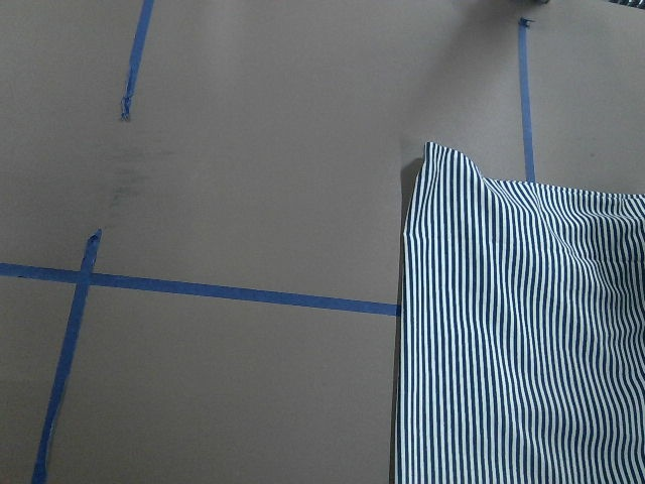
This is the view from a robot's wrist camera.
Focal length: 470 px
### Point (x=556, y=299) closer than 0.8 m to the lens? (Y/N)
Y

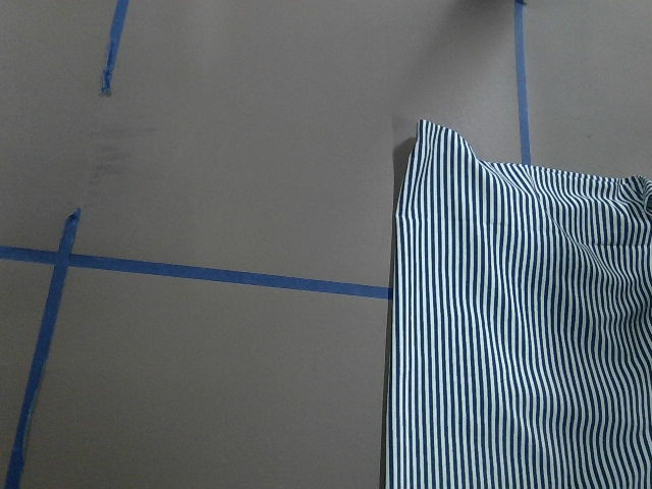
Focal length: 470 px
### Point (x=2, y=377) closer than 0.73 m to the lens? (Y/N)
Y

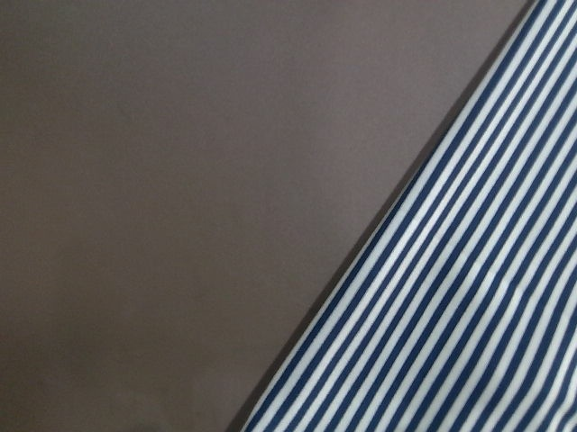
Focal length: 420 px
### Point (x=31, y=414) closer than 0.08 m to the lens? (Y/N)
N

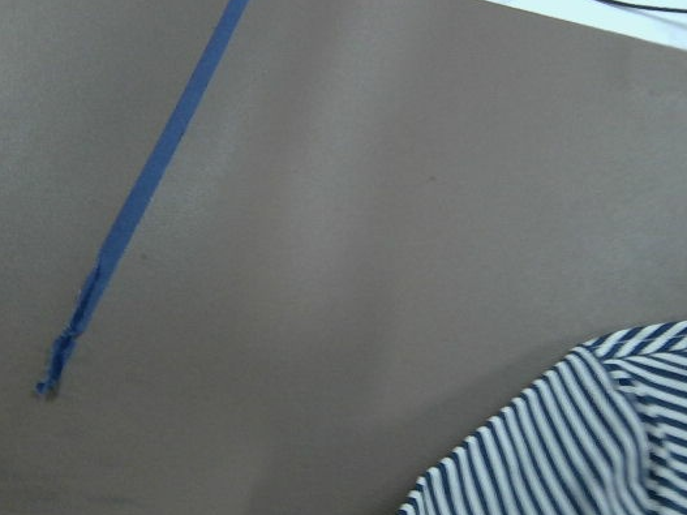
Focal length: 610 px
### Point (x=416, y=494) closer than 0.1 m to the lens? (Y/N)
N

